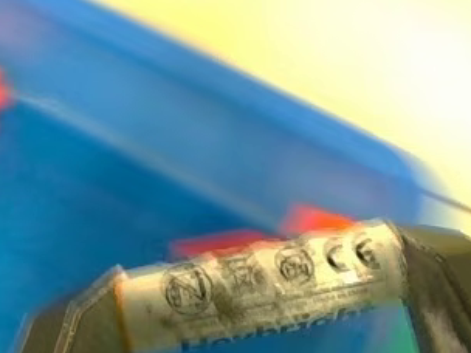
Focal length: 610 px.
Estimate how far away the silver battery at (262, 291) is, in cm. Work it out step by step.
Actual span ~ 1.4 cm
Opposite edges: (254, 244), (270, 330)
Span in pixels = sqrt((270 - 254)**2 + (330 - 244)**2) = 87 px
Depth = focal length * actual span / span in pixels = 610 * 1.4 / 87 = 9.8 cm
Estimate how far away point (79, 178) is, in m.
0.215
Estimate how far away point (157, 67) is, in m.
0.218
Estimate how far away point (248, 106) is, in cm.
21.6
